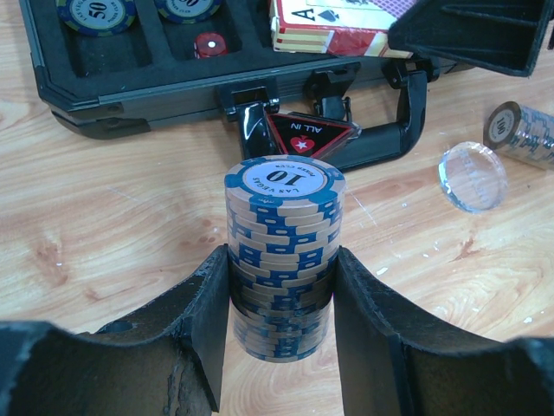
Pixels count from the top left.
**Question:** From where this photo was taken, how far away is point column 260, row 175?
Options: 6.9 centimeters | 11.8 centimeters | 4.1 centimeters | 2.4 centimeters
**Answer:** 11.8 centimeters

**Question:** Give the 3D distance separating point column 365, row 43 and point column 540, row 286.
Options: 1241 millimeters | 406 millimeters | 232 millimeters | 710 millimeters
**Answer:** 232 millimeters

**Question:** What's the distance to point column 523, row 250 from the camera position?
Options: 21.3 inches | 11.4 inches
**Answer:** 11.4 inches

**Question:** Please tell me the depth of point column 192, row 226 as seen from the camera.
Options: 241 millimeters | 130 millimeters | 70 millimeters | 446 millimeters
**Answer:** 241 millimeters

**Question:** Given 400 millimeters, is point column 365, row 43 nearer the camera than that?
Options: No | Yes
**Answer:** Yes

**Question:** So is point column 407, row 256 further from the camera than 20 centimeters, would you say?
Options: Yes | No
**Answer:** Yes

